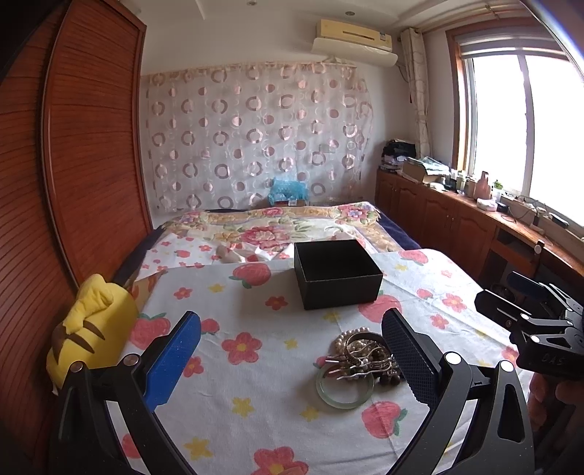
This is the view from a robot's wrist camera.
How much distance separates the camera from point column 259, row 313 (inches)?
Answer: It's about 13.4 in away.
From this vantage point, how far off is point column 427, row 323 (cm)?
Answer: It's roughly 30.4 cm from the lens.
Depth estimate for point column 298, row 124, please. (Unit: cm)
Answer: About 191.2 cm.
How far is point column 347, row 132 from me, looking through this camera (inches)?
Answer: About 77.5 in.
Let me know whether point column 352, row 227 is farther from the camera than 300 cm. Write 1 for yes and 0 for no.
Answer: 0
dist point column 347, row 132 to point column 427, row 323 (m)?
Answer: It's about 2.122 m.
